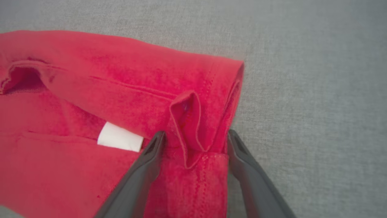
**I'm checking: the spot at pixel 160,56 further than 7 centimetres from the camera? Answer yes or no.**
yes

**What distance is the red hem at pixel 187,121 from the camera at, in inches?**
3.6 inches

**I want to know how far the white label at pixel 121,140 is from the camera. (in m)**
0.097 metres

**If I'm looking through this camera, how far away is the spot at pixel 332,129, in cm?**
8.5 centimetres

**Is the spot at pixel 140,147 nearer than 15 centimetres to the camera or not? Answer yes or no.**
yes

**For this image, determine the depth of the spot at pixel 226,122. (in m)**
0.094 metres

